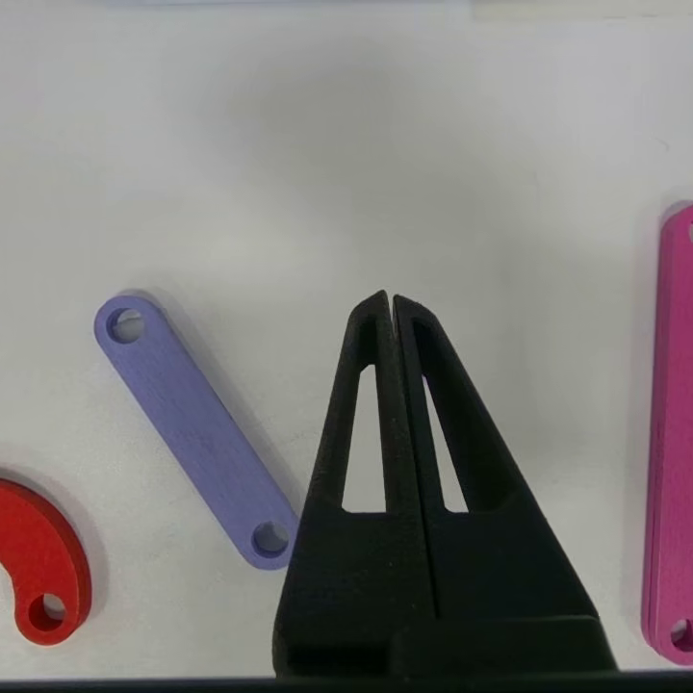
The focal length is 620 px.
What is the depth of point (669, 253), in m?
0.176
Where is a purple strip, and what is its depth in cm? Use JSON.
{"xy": [193, 430], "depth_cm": 17.0}
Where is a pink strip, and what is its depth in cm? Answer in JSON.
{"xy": [689, 423], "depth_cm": 17.3}
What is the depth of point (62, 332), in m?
0.180
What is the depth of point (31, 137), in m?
0.184
